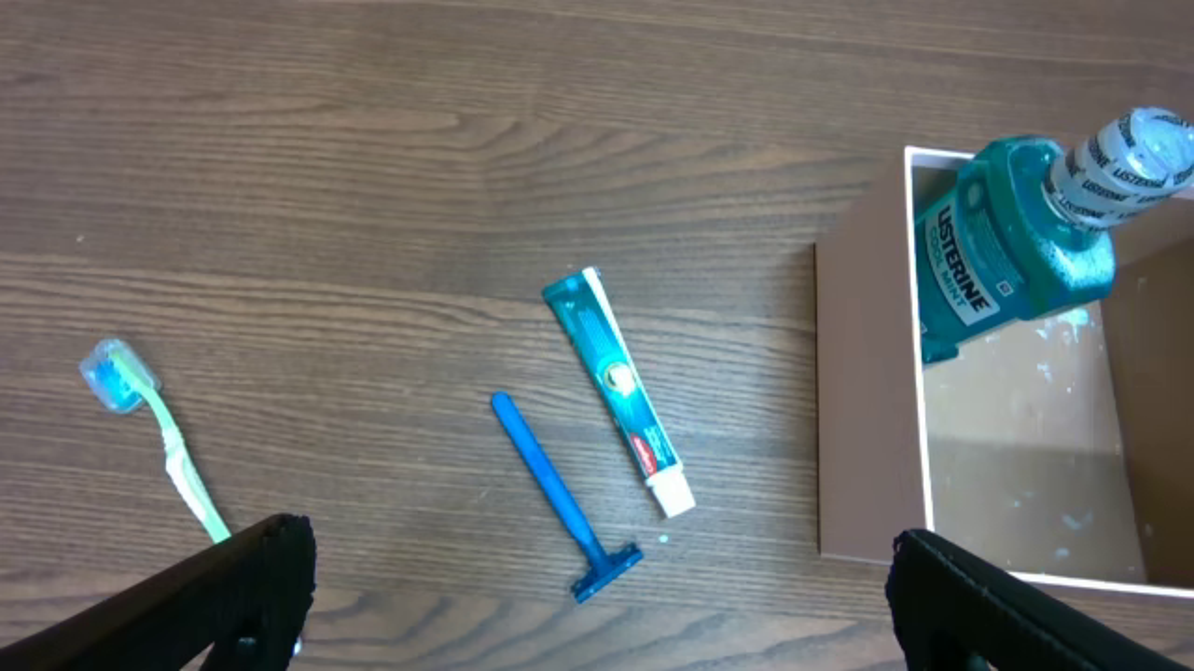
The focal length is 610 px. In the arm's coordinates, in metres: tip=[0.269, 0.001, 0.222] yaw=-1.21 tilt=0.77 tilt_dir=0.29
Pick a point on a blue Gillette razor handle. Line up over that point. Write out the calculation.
Blue Gillette razor handle: pixel (607, 565)
Spot straight below the gripper: (561, 537)
Offset right in the image ≈ 0.023 m
Offset up in the image ≈ -0.014 m
Image right, in the arm's axes = (cos(yaw), sin(yaw)) = (cos(-1.21), sin(-1.21)) = (0.353, -0.936)
Image up, in the arm's axes = (-sin(yaw), cos(yaw)) = (0.936, 0.353)
Move = offset right × image right + offset up × image up = 0.023 × (0.353, -0.936) + (-0.014) × (0.936, 0.353) = (-0.005, -0.026) m
New position = tip + move = (0.269, 0.001) + (-0.005, -0.026) = (0.264, -0.025) m
Length of the move = √((-0.005)² + (-0.026)²) = 0.026 m
Lined up to begin with (within 0.02 m)? 0.026 ≥ 0.02, so no
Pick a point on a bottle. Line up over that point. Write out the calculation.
Bottle: pixel (1013, 239)
Spot straight below the gripper: (561, 537)
Offset right in the image ≈ 0.171 m
Offset up in the image ≈ 0.114 m
Image right, in the arm's axes = (cos(yaw), sin(yaw)) = (cos(-1.21), sin(-1.21)) = (0.353, -0.936)
Image up, in the arm's axes = (-sin(yaw), cos(yaw)) = (0.936, 0.353)
Move = offset right × image right + offset up × image up = 0.171 × (0.353, -0.936) + 0.114 × (0.936, 0.353) = (0.167, -0.120) m
New position = tip + move = (0.269, 0.001) + (0.167, -0.120) = (0.436, -0.119) m
Length of the move = √(0.167² + (-0.120)²) = 0.206 m
Lined up to begin with (within 0.02 m)? 0.206 ≥ 0.02, so no
